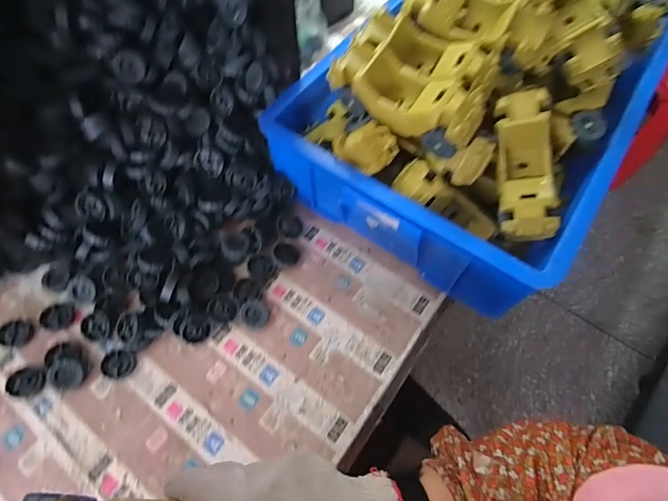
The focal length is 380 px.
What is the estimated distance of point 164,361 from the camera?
0.474 meters

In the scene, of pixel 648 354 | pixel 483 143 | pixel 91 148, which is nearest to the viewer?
pixel 483 143

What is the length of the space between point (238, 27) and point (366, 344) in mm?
451

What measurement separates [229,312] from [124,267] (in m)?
0.164

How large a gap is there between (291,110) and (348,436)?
15.95 inches

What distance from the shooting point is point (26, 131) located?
45.3 centimetres

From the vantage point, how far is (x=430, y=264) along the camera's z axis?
50.0cm

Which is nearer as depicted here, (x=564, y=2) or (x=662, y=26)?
(x=564, y=2)

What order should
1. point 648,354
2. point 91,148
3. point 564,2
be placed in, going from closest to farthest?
point 564,2 < point 91,148 < point 648,354

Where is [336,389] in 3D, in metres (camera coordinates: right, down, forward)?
(0.003, 0.172, 0.462)

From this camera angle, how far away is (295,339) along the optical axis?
19.25 inches

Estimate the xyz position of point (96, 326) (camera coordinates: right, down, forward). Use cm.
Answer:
(-30.4, 9.7, 48.0)

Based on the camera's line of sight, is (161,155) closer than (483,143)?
No

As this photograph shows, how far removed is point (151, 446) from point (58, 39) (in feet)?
1.654

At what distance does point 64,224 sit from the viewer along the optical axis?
0.502 metres

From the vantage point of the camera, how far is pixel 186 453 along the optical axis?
1.408ft

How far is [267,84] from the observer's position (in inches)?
20.88

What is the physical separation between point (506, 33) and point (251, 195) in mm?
366

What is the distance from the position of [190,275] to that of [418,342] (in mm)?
317

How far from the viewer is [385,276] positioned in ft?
1.731

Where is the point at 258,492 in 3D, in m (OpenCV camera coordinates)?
(-0.054, 0.172, 0.266)

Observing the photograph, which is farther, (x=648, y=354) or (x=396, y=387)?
(x=648, y=354)

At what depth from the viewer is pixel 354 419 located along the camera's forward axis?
44.6 cm
